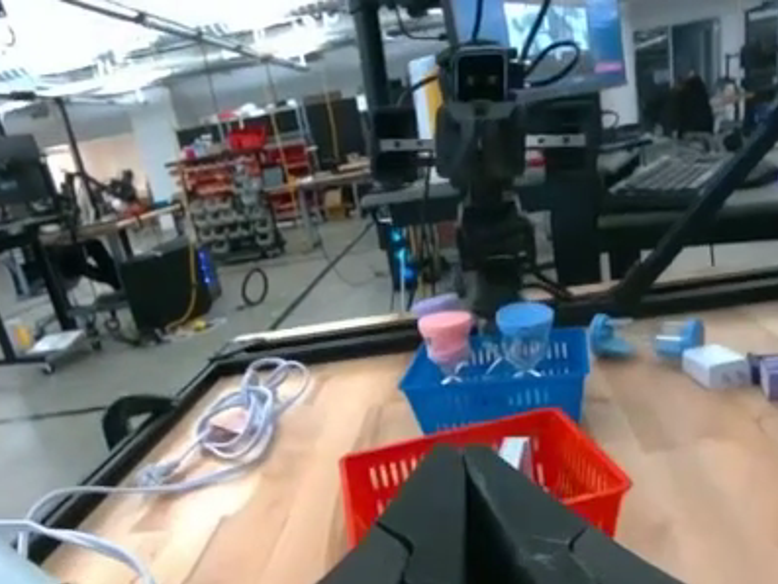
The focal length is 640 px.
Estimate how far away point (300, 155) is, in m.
5.045
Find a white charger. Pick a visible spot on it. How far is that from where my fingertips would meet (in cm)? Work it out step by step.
Where the fingertips would meet: pixel (466, 469), depth ≈ 11.0 cm
White charger: pixel (712, 363), depth ≈ 53.0 cm
Forward = object depth - fingertip depth = 53.0 - 11.0 = 42.0 cm
Right of the fingertips ≈ 24.6 cm
Down from the fingertips ≈ -1.5 cm
Total distance = sqrt(forward^2 + right^2 + down^2) = sqrt(42.0^2 + 24.6^2 + (-1.5)^2) = 48.7 cm
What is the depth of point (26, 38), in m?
4.559
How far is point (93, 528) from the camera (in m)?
0.501
